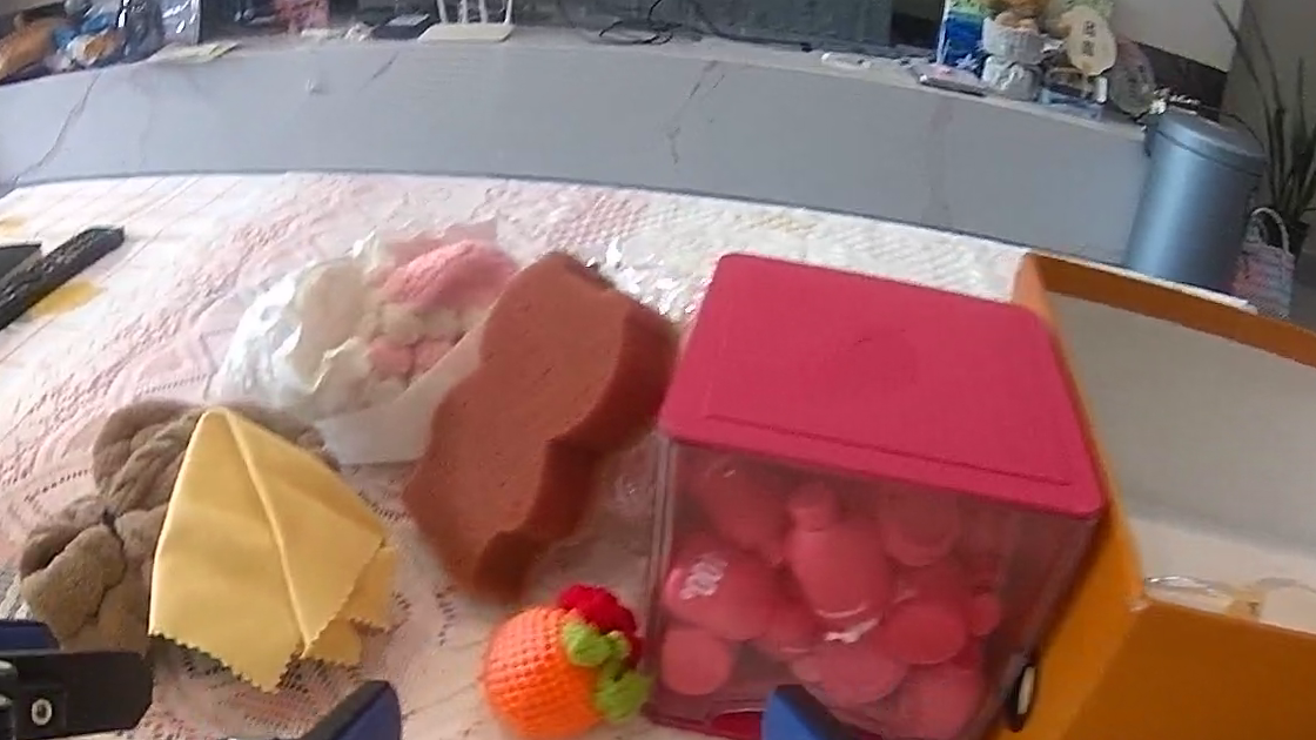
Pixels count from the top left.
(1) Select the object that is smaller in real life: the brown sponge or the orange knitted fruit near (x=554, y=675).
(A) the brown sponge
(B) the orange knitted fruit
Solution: (B) the orange knitted fruit
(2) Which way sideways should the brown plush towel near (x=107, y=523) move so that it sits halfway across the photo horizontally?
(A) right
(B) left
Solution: (A) right
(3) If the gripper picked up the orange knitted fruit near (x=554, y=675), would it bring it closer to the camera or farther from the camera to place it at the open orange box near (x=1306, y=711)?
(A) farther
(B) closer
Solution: (B) closer
